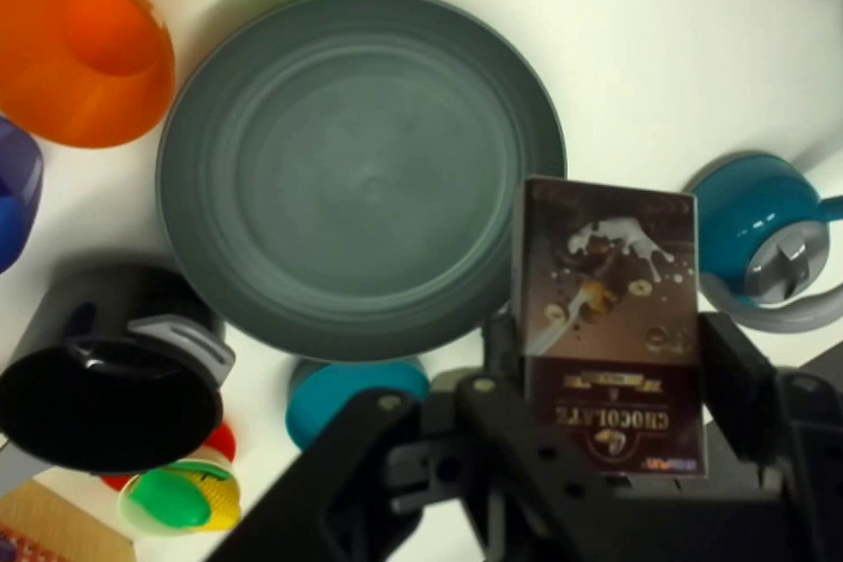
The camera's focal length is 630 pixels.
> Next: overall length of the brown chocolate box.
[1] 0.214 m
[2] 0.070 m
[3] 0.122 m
[2] 0.070 m
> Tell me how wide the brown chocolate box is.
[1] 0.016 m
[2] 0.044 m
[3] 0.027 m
[2] 0.044 m
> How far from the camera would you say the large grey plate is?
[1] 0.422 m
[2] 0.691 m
[1] 0.422 m
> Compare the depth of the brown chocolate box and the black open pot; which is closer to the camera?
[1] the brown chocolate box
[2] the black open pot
[1] the brown chocolate box
